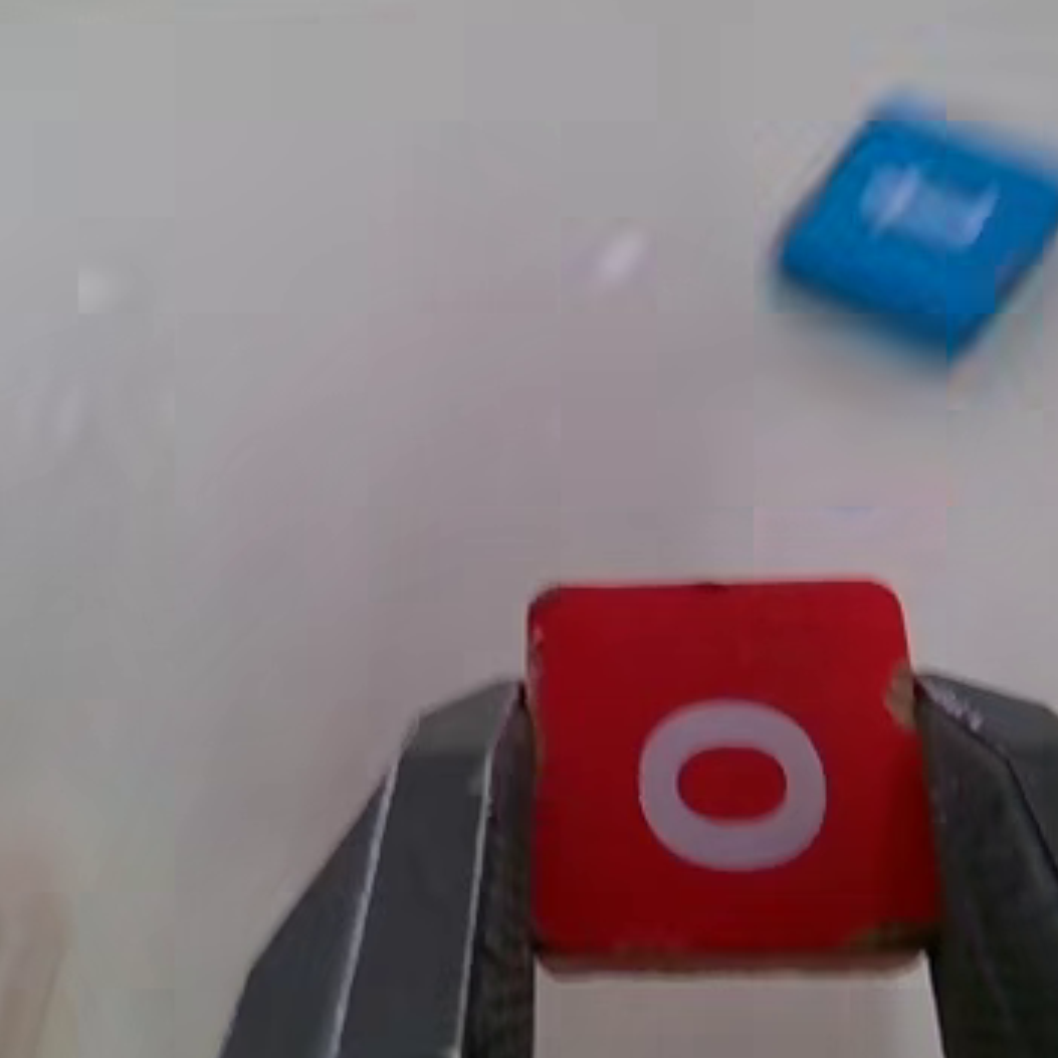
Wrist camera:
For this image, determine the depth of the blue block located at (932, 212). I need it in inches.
roughly 6.5 in
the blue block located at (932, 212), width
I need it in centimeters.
roughly 3.1 cm
